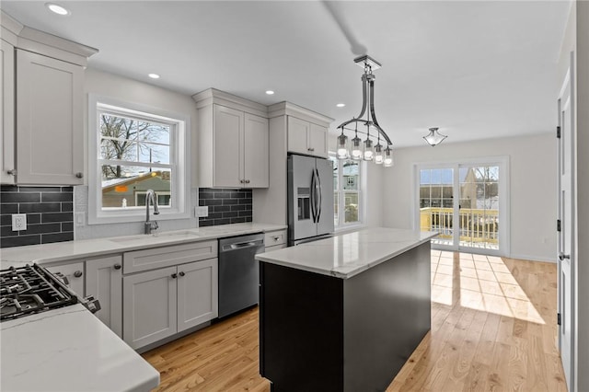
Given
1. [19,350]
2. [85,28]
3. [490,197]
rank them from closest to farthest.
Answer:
[19,350]
[85,28]
[490,197]

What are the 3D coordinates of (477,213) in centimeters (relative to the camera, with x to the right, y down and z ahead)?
(377, 37, 627)

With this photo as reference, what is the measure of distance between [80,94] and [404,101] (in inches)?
127

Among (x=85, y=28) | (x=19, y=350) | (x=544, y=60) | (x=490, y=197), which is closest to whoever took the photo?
(x=19, y=350)

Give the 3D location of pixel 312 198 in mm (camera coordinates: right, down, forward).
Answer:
(236, 30, 4004)

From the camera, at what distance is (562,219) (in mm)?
2256

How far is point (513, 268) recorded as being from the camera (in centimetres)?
510

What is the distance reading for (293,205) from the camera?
376 cm

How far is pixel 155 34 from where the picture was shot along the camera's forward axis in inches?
83.3

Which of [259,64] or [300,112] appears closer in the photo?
[259,64]

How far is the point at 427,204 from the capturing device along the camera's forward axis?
6922mm

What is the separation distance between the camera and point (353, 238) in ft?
8.45

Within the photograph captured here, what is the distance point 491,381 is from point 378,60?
2556mm

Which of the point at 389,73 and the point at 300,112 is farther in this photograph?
the point at 300,112

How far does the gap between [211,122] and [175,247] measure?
145cm

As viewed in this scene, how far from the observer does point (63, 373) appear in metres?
0.66

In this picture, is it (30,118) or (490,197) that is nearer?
(30,118)

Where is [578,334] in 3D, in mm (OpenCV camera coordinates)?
(1506, 735, 1612)

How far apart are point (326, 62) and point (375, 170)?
4.79 metres

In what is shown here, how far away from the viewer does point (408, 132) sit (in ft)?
17.6

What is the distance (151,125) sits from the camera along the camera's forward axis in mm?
3219

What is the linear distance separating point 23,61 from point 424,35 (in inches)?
109

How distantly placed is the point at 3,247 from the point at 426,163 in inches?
274
